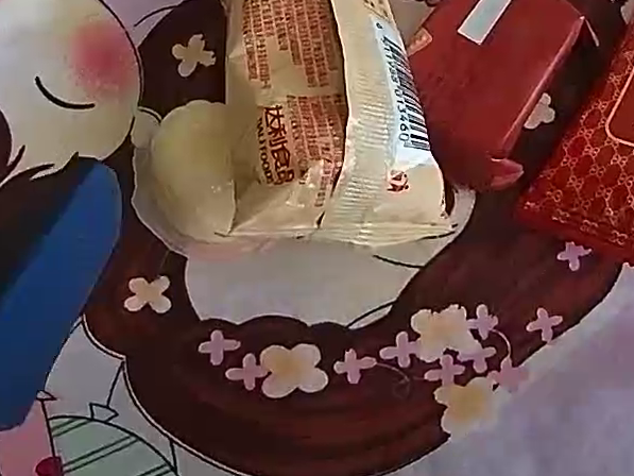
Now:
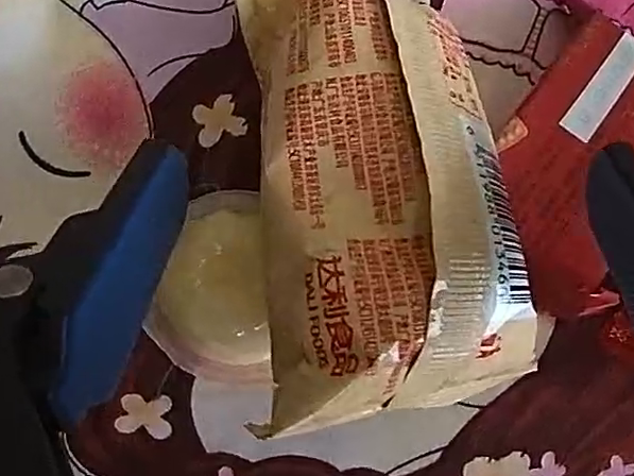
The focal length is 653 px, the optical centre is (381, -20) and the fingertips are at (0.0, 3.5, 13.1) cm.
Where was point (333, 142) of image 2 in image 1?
[277, 33]
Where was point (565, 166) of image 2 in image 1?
[464, 63]
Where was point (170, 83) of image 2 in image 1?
[153, 30]
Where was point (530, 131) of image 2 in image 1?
[434, 38]
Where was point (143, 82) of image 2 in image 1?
[132, 31]
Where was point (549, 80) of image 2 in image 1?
[447, 0]
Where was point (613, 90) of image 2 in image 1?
[499, 4]
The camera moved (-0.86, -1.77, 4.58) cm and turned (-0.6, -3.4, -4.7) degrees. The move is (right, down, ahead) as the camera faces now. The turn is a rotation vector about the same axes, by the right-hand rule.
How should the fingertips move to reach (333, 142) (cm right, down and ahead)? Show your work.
Match in image 1: (277, 33)
Lens distortion: small
Without the rotation = (277, 33) rotated by (0.6, 3.4, 4.7) degrees = (313, 19)
Parallax in y = 19 - 142 = -123 px
Pixels from centre = 19 - (-20) = 39 px
Depth = (focal length * move down - pixels from centre * move ahead) / parallax = (653 * (-1.77) - 39 * 4.58) / (-123) = (-1155.81 - 178.62) / (-123) = -1334.43 / (-123) = 10.8 cm
Right of the camera = (x - centre x) * depth / focal length = (333 - 381) * 10.8 / 653 = -0.8 cm
Down from the camera = (y - centre y) * depth / focal length = (142 - (-20)) * 10.8 / 653 = 2.7 cm
Offset = (right, down, depth) - fingertips = (-0.8, 2.7, 10.8) - (0.0, 3.5, 13.1) = (-0.8, -0.8, -2.3) cm
Would the fingertips close on that exact spot? maybe
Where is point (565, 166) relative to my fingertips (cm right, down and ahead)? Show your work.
Match in image 1: (464, 63)
Lens distortion: too large to triangulate
Depth by eye ~ 13.9 cm
Right of the camera ~ 4.1 cm
Down from the camera ~ 4.2 cm
Offset = (right, down, depth) - fingertips = (4.1, 4.2, 13.9) - (0.0, 3.5, 13.1) = (4.1, 0.7, 0.8) cm
Would the fingertips close on that exact spot? maybe
